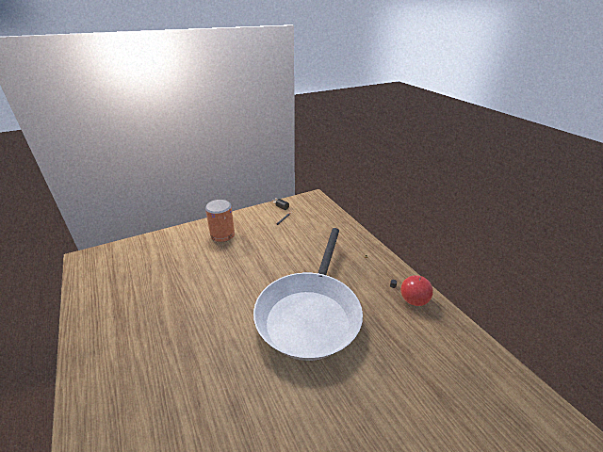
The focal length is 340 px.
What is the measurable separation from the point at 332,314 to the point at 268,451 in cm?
31.4

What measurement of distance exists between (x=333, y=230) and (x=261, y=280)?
24.1cm

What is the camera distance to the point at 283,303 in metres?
0.824

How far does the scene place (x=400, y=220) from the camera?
2.589 meters

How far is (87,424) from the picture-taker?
1.963ft

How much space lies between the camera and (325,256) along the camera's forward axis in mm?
889

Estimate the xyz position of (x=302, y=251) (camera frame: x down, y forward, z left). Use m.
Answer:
(0.075, 0.991, -0.004)

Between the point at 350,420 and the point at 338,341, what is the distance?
6.40 inches

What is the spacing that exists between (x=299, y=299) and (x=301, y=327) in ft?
0.269

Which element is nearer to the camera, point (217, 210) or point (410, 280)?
point (410, 280)

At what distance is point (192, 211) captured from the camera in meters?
1.353

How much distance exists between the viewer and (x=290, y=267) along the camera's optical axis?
935 millimetres

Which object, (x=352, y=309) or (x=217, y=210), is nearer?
(x=352, y=309)

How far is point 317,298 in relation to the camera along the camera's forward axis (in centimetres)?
83.9

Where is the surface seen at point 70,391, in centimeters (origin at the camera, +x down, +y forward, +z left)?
(31.3, 64.6, 43.8)

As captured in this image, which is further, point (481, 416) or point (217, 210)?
point (217, 210)

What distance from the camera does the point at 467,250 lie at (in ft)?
7.537

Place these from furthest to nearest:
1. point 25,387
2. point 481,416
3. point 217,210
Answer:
point 25,387 → point 217,210 → point 481,416

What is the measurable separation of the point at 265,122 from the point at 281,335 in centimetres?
85.0

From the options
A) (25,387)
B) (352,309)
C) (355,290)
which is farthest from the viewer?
(25,387)

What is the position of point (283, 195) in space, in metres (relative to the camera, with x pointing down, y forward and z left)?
(-0.137, 1.524, 0.082)

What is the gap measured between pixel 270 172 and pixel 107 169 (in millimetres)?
597

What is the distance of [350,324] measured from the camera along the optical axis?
76.8cm
